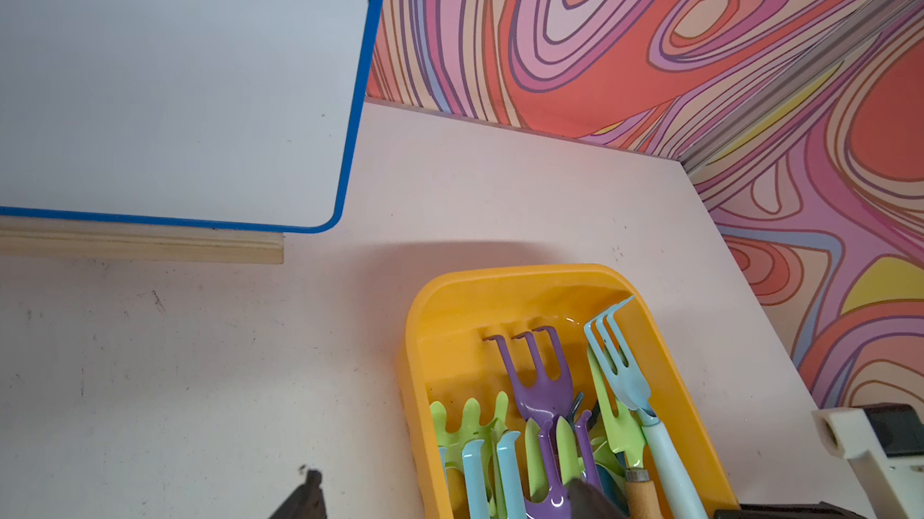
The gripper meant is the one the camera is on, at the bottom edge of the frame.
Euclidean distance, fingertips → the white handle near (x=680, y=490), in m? About 0.287 meters
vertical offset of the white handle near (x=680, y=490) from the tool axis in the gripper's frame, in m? 0.170 meters down
